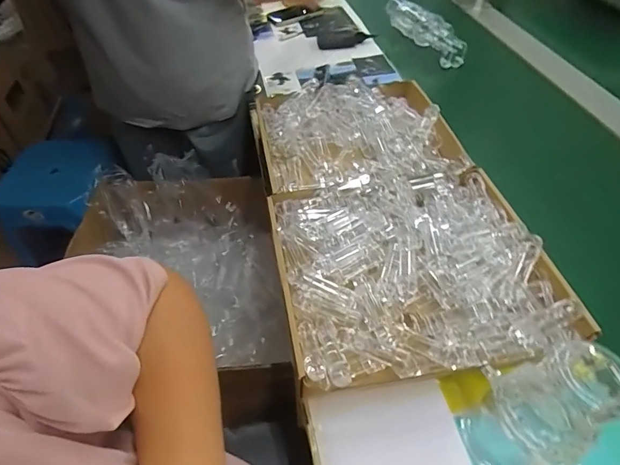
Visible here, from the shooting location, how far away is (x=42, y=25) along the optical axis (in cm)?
83.1

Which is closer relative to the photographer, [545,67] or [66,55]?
[66,55]

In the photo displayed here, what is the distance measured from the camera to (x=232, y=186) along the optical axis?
0.842 meters

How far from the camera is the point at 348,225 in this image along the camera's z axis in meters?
0.519

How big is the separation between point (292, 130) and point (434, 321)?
40.9 centimetres

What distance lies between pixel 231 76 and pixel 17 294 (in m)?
0.671

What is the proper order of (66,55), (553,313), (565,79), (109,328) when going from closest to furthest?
(109,328)
(553,313)
(66,55)
(565,79)

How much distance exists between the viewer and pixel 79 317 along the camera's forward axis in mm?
257

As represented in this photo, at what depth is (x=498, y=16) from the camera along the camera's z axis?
1.108m

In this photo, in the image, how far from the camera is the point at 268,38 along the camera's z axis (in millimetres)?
1059

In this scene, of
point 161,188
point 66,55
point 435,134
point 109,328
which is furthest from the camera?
point 66,55

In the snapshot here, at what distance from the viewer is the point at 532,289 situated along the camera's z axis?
0.489m

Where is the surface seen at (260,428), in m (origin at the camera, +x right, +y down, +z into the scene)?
(-0.074, 0.285, 0.576)

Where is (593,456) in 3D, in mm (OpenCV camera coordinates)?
(270, 216, 411)

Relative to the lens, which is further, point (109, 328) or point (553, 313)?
point (553, 313)

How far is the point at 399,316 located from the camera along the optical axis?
0.498 m

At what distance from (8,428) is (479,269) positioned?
459mm

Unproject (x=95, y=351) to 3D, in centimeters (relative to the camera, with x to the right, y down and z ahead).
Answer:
(-14.6, 8.1, 25.9)

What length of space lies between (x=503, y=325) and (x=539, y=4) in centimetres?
175.2

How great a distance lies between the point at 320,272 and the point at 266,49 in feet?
2.484

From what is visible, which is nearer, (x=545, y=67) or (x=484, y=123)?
(x=545, y=67)

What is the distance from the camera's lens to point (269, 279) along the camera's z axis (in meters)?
0.723

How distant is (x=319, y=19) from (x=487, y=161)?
0.690m
